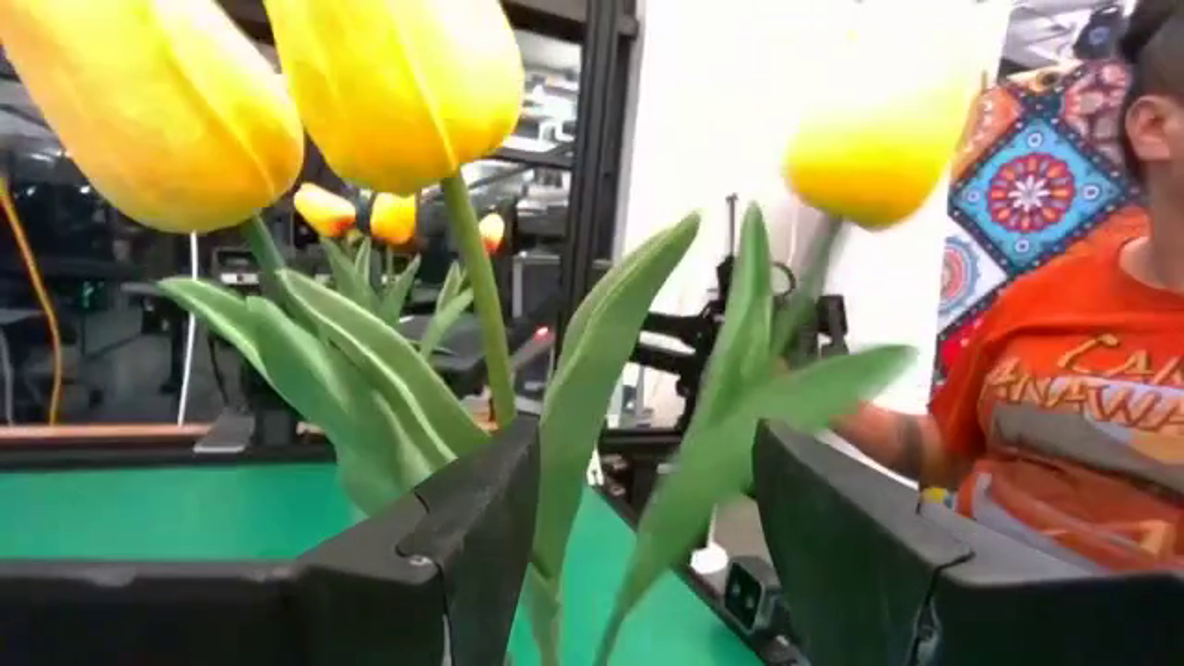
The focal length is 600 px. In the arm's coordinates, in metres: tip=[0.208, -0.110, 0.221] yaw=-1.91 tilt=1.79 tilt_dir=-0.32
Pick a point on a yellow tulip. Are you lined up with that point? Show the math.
Yellow tulip: pixel (154, 86)
Where the gripper would land, going straight down: below the picture
Offset right in the picture ≈ -0.087 m
Offset up in the picture ≈ -0.008 m, after correcting for the viewing angle (in raw pixels, the point is above the landing spot)
Picture right, in the arm's axes = (cos(yaw), sin(yaw)) = (cos(-1.91), sin(-1.91)) = (-0.333, -0.943)
Picture up, in the arm's axes = (-sin(yaw), cos(yaw)) = (0.943, -0.333)
Move = offset right × picture right + offset up × picture up = -0.087 × (-0.333, -0.943) + (-0.008) × (0.943, -0.333) = (0.021, 0.085) m
Goal = tip + move = (0.208, -0.110) + (0.021, 0.085) = (0.229, -0.025) m
Distance to move = √(0.021² + 0.085²) = 0.088 m
Lined up (within 0.02 m)? 0.088 ≥ 0.02, so no
